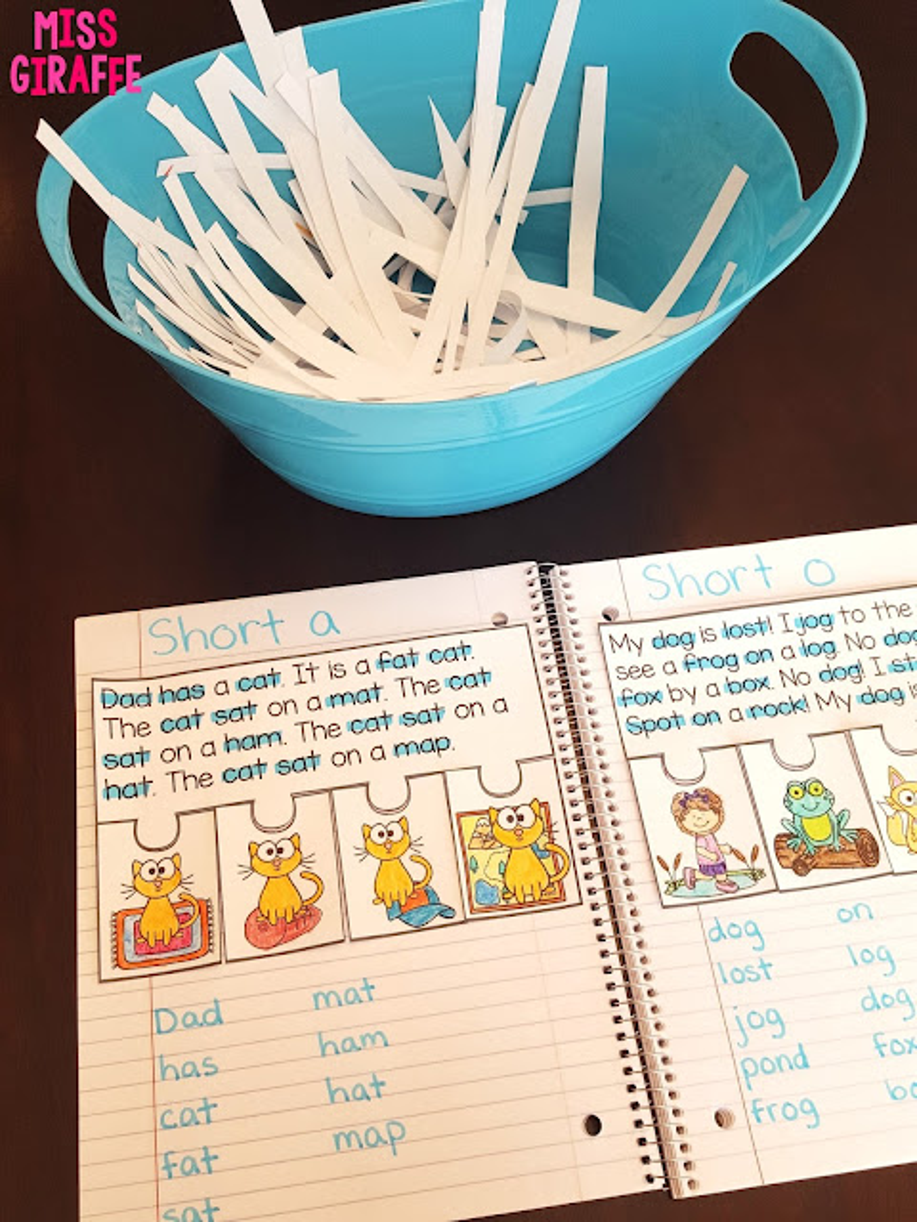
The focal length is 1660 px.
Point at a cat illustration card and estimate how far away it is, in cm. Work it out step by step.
Location: (157, 900)
Endpoints: (144, 974), (180, 816)
Size in pixels = sqrt((180 - 144)^2 + (974 - 816)^2) = 162 px
Real size ≈ 6.5 cm
Depth = focal length * real size / size in pixels = 1660 * 6.5 / 162 = 66.6 cm
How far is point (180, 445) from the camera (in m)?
0.77
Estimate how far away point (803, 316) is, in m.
0.80
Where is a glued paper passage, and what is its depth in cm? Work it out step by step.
Location: (316, 726)
Endpoints: (98, 760), (537, 692)
Size in pixels = sqrt((537 - 98)^2 + (760 - 692)^2) = 444 px
Real size ≈ 18.6 cm
Depth = focal length * real size / size in pixels = 1660 * 18.6 / 444 = 69.5 cm
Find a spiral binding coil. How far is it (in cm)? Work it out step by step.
Location: (608, 886)
Endpoints: (545, 566), (677, 1190)
Size in pixels = sqrt((677 - 545)^2 + (1190 - 566)^2) = 638 px
Real size ≈ 25.6 cm
Depth = focal length * real size / size in pixels = 1660 * 25.6 / 638 = 66.6 cm
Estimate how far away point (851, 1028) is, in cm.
64.3
